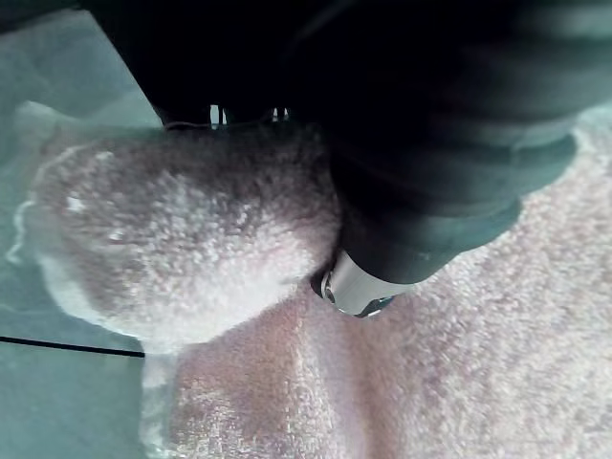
Query: closest to cam between pixel (7,406) and pixel (537,52)?
Result: pixel (537,52)
Query: What is the direct line distance between pixel (537,52) and pixel (61,432)? Use centimeters. Digits only.
Result: 34.2
Query: Need the farther of pixel (433,202) and pixel (15,309) from the camera.
Result: pixel (15,309)
Query: Would you say pixel (61,432) lies more than 43 cm from where the camera is? Write 1 for yes and 0 for no.
Result: 0
Query: checking depth order, pixel (36,349) or pixel (514,205) nearer the camera?
Result: pixel (514,205)
